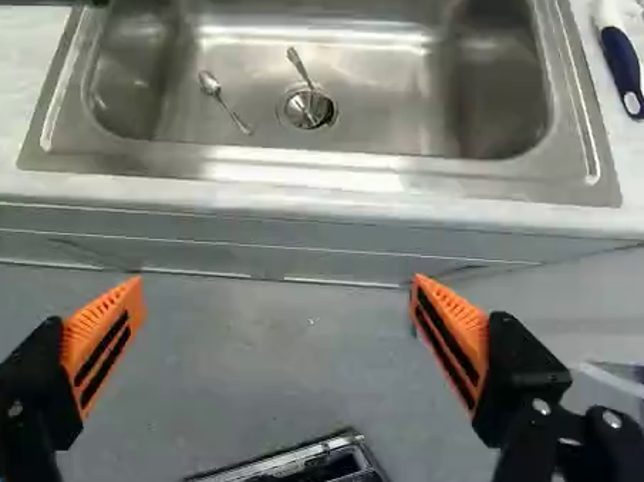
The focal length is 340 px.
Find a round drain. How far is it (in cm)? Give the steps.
Position in the image: (307, 108)
Opposite edges: (285, 102), (335, 117)
Apparent size = √((335 - 285)² + (117 - 102)²) = 52 px
Physical size ≈ 9.2 cm
Depth = focal length · physical size / apparent size = 340 · 9.2 / 52 = 60.2 cm
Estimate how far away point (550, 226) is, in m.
0.315
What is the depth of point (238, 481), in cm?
94.1
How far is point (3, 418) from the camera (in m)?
0.100
